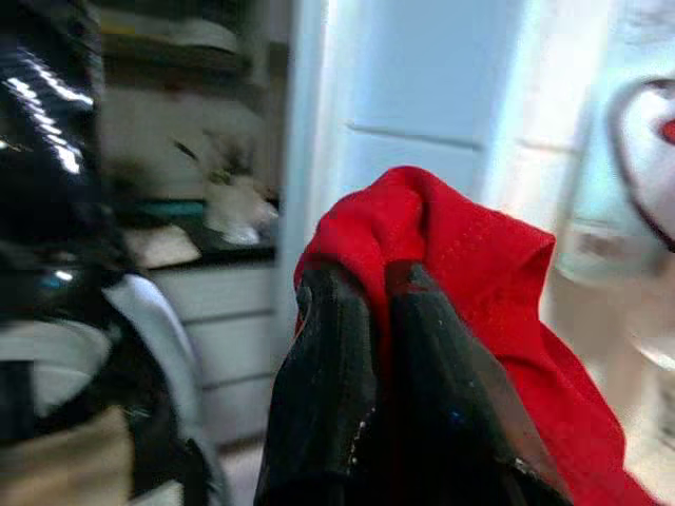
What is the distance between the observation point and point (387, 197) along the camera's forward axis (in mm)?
107

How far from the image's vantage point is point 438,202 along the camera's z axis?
10.9cm

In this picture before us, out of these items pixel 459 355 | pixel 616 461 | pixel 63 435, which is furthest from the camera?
pixel 63 435

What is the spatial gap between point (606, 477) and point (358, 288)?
0.070 m

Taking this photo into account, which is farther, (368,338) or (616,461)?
(616,461)

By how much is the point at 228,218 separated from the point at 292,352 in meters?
1.074

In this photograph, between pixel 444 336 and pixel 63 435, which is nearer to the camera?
pixel 444 336

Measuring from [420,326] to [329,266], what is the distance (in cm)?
2.3

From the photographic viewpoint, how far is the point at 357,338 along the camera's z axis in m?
0.064

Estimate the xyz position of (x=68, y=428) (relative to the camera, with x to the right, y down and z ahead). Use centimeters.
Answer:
(-26.3, 17.8, 41.7)

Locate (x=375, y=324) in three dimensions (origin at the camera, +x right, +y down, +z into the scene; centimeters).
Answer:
(0.7, 1.3, 7.2)

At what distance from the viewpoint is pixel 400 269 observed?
8.9cm

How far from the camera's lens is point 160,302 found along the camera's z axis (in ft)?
1.891

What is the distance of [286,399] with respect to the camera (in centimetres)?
6.2

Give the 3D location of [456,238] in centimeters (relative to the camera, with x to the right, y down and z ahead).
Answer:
(2.9, -0.2, 10.5)

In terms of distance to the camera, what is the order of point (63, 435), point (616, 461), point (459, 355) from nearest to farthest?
point (459, 355), point (616, 461), point (63, 435)

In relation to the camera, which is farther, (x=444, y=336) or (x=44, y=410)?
(x=44, y=410)

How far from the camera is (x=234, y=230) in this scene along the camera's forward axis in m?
1.088

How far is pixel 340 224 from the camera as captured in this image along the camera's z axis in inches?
3.79

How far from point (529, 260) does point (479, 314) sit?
1.9 cm

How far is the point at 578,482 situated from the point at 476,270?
0.156 ft

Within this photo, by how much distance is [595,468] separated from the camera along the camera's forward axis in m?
0.091

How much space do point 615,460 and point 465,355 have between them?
0.064 metres
